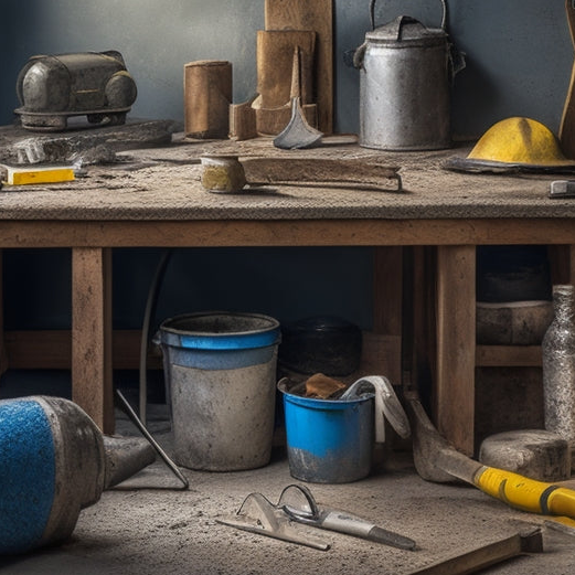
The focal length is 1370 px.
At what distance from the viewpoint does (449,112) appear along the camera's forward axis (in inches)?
181

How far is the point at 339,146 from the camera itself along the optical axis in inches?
181

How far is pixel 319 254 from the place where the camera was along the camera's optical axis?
4909 millimetres

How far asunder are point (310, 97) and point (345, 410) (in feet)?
4.81

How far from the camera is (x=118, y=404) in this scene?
4581mm

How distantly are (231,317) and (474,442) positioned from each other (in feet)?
2.61

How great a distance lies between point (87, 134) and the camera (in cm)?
433

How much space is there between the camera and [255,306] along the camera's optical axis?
4951mm

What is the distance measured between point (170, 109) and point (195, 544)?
2.07 m

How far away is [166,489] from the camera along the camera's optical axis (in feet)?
12.1

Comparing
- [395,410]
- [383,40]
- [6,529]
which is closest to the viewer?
[6,529]

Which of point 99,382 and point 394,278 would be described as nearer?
point 99,382

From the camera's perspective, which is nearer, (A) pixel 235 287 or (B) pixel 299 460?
(B) pixel 299 460

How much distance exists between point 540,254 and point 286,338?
2.90ft

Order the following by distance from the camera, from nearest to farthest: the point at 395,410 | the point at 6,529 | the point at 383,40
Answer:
the point at 6,529
the point at 395,410
the point at 383,40

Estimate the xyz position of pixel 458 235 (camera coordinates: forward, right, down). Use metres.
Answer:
(3.64, 0.46, -0.14)

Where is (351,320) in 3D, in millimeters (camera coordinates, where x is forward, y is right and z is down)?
(4957, 232, 120)

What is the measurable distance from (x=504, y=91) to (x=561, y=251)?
3.24 feet

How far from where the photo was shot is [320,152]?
4.40 meters

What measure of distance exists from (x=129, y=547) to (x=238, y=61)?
7.13 ft

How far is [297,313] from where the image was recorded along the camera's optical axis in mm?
4952

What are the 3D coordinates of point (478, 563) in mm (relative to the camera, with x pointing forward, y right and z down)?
(3079, 427, 617)
